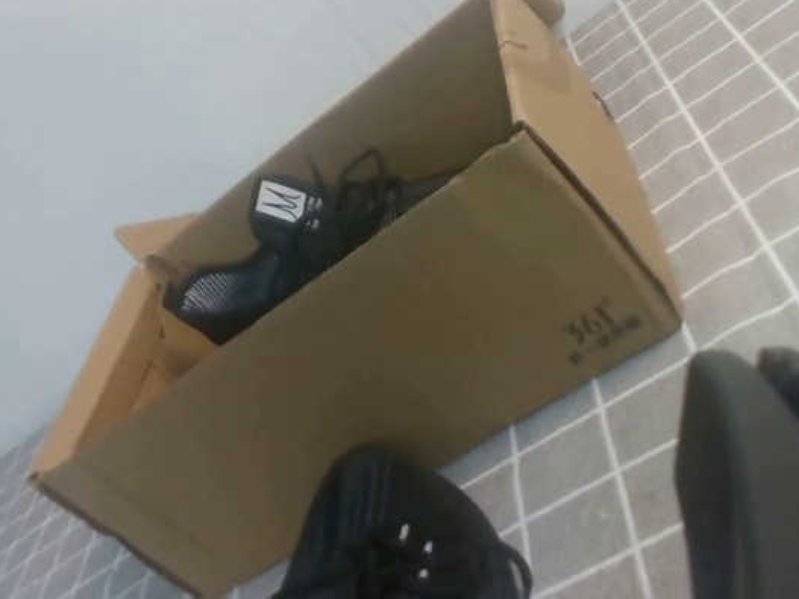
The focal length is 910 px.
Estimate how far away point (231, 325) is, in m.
0.582
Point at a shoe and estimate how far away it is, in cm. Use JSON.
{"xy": [393, 531], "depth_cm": 36.0}
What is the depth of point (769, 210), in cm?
42.8
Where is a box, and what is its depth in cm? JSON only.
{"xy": [523, 279], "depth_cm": 39.5}
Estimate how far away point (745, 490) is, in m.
0.082
